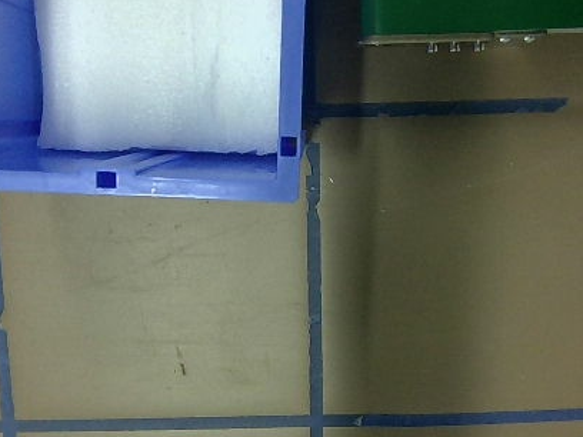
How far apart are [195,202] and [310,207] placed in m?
0.09

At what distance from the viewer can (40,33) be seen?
446mm

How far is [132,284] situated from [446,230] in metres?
0.24

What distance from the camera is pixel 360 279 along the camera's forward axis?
49.7cm

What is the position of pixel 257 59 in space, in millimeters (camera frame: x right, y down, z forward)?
(-22, -106, 443)

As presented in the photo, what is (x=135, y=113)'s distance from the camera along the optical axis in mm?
451

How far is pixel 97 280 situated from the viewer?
50.5cm

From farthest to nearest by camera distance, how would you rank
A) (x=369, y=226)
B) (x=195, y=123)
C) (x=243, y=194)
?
1. (x=369, y=226)
2. (x=195, y=123)
3. (x=243, y=194)

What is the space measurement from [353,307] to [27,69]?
282mm

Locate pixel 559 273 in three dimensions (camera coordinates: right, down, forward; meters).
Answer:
(0.201, 0.041, 0.491)

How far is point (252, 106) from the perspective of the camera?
448 mm

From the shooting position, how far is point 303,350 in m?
0.51

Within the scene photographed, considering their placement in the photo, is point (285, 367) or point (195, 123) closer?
point (195, 123)

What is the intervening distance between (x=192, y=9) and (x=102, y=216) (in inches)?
6.53

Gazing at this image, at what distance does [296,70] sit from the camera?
13.37 inches

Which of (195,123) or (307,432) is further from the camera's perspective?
(307,432)

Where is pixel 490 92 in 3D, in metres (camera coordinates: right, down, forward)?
(0.143, -0.091, 0.473)

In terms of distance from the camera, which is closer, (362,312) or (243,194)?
(243,194)

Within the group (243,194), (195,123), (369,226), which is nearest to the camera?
(243,194)

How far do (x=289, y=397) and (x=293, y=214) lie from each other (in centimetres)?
14.3

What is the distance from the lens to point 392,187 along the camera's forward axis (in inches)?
19.12

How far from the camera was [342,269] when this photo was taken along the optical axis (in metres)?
0.50
